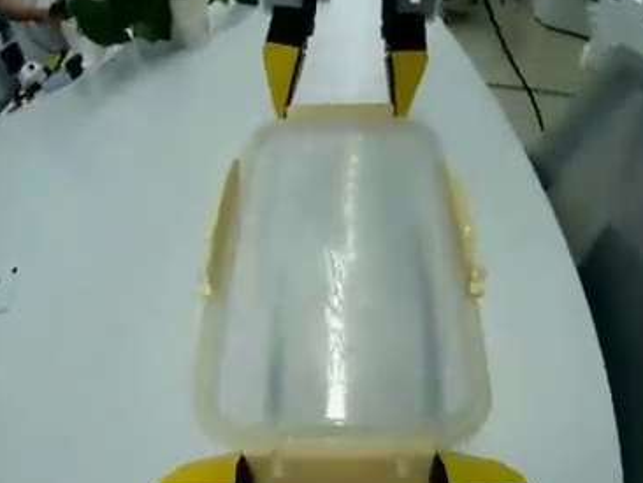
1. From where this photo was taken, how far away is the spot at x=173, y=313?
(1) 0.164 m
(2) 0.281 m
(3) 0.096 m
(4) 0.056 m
2
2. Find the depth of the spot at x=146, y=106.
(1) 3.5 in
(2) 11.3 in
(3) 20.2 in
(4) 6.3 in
3
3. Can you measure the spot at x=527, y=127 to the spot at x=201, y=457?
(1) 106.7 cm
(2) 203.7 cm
2
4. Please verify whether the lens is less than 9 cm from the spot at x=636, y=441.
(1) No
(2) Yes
1
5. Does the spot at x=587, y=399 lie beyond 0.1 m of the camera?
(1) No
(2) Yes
2
